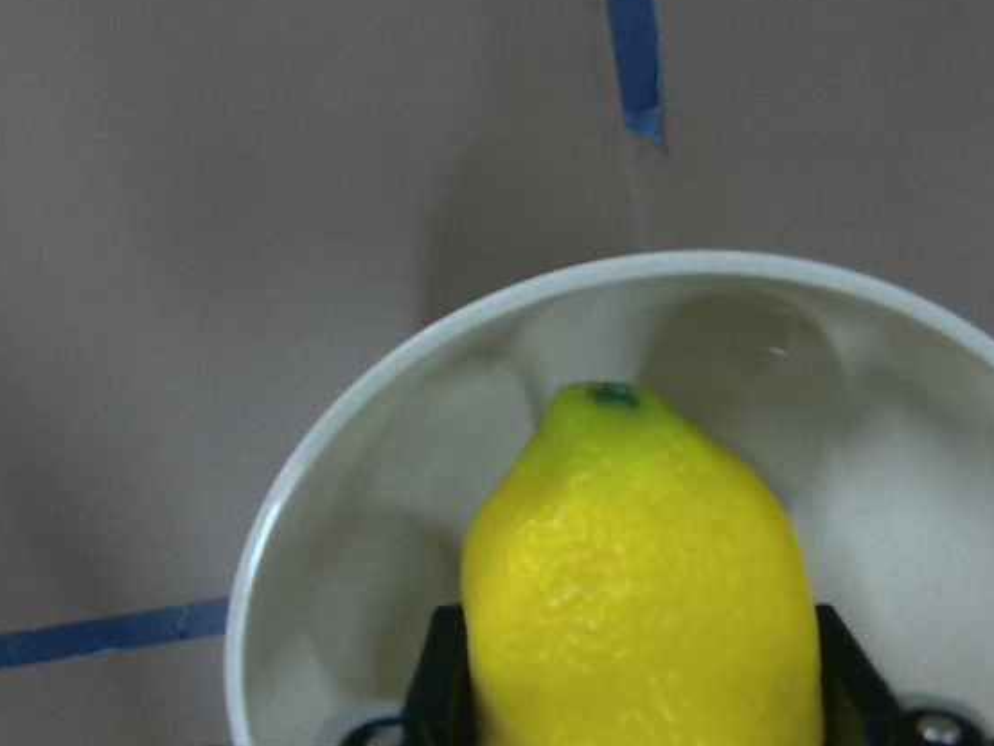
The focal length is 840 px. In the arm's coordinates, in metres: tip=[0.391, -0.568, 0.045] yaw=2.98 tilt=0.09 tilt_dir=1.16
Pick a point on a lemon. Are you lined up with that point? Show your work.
Lemon: pixel (642, 599)
Where the gripper would land: (623, 537)
Offset right in the picture: about 0.000 m
Offset up in the picture: about 0.025 m (measured parallel to the ground, though from here the point appears below the landing spot)
Picture right, in the arm's axes = (cos(yaw), sin(yaw)) = (cos(2.98), sin(2.98)) = (-0.987, 0.161)
Picture up, in the arm's axes = (-sin(yaw), cos(yaw)) = (-0.161, -0.987)
Move = offset right * picture right + offset up * picture up = 0.000 * (-0.987, 0.161) + 0.025 * (-0.161, -0.987) = (-0.004, -0.025) m
Target = tip + move = (0.391, -0.568) + (-0.004, -0.025) = (0.387, -0.593) m
Length of the move = sqrt((-0.004)^2 + (-0.025)^2) = 0.025 m
Lined up (within 0.02 m)? 0.025 >= 0.02, so no
